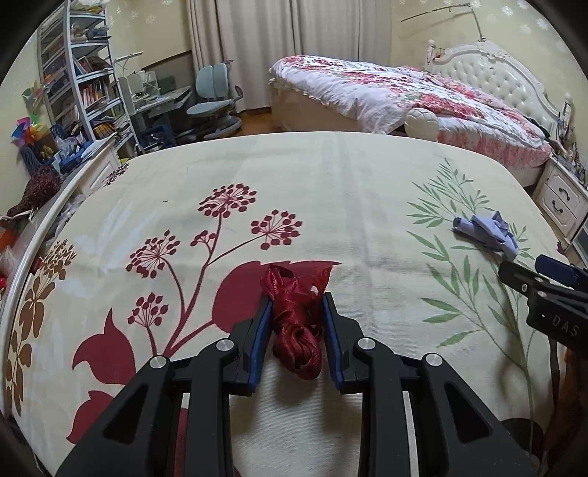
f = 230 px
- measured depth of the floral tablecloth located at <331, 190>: 0.206m.
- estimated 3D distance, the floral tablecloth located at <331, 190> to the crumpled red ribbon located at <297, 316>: 0.140m.
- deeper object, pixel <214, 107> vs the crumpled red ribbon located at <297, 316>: Pixel <214, 107>.
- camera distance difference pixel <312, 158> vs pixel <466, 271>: 0.116m.
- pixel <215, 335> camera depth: 0.122m.
